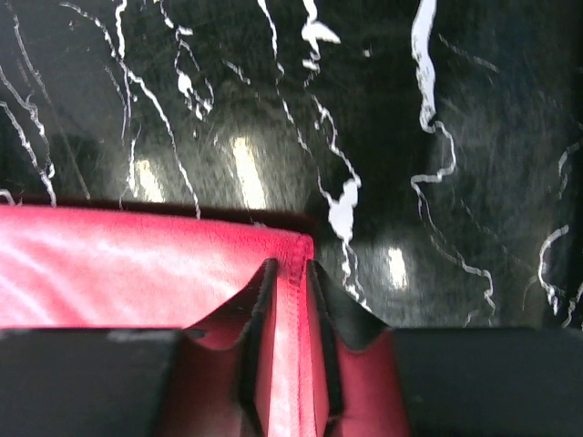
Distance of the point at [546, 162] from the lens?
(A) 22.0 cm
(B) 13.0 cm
B
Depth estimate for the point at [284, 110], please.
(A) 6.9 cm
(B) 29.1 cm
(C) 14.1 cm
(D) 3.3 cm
C
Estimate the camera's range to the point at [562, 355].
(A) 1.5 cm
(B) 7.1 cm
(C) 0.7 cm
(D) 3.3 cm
D
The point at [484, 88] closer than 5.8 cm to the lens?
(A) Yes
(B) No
B
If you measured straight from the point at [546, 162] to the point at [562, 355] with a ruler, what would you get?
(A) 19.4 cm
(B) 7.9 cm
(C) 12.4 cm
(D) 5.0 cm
C
